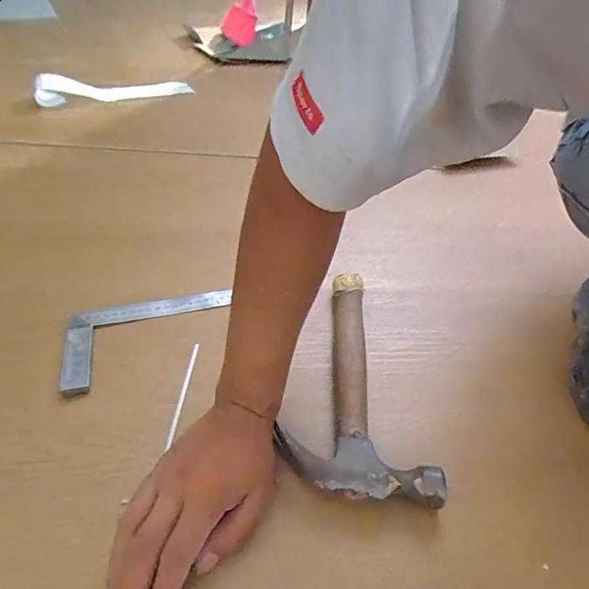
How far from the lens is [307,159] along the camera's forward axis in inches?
10.84

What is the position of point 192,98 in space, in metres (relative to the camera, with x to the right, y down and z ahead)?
(-0.257, -0.492, 1.078)

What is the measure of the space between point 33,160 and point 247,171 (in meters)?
0.398

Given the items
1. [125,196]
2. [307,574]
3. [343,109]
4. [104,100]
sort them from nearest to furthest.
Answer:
[343,109], [307,574], [125,196], [104,100]

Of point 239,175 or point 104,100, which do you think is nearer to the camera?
point 239,175

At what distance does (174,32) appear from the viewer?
1473mm

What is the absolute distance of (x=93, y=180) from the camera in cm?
78.9

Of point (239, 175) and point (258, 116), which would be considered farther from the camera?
point (258, 116)

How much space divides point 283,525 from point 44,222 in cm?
53.6

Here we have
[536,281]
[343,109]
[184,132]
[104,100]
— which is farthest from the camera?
[184,132]

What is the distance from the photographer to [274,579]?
31.5cm

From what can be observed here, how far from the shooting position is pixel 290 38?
4.421 feet

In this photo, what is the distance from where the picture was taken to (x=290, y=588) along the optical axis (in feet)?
1.027

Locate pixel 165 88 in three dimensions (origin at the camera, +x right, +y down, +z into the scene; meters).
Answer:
(-0.323, -0.518, 1.079)

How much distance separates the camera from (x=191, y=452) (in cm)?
33.1

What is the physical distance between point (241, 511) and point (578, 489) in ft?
1.134

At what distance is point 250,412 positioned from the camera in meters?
0.362

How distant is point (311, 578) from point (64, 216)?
0.586 meters

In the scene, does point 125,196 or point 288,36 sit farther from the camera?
point 288,36

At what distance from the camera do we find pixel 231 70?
3.979 ft

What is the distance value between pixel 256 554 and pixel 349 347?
0.211 metres

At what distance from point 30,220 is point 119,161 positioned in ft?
0.789

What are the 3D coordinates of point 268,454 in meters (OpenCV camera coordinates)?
(-0.021, 0.131, 0.350)
